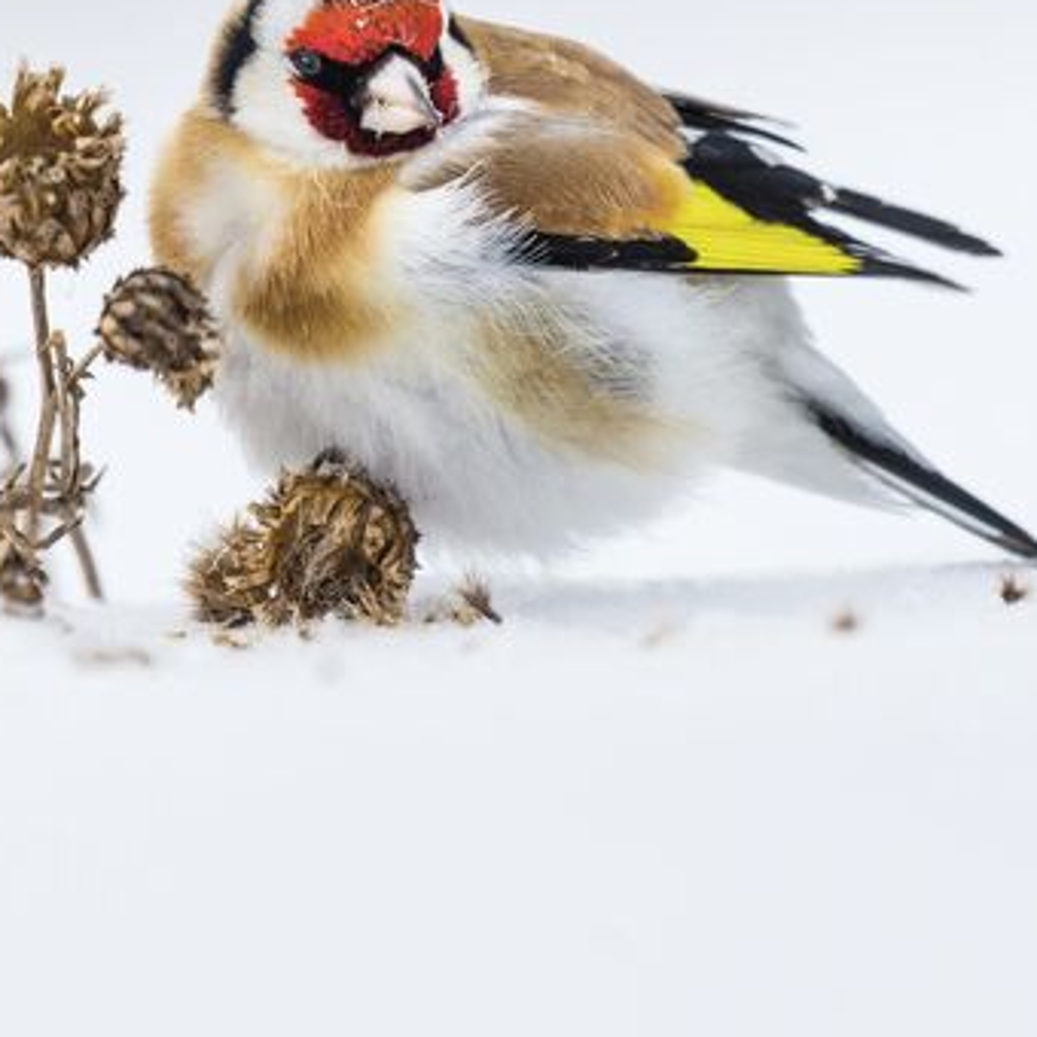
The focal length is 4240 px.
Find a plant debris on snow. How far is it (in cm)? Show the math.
Pixel: (309, 553)
Opposite edges: (187, 587), (413, 526)
Size in the image = √((413 − 187)² + (587 − 526)²) = 234 px
True size ≈ 2.5 cm
Depth = focal length × true size / size in the image = 4240 × 2.5 / 234 = 45.3 cm
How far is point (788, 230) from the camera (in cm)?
45.2
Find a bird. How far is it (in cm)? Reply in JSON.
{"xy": [516, 272], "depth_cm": 44.4}
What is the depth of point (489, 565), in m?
0.471
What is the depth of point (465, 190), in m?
0.445
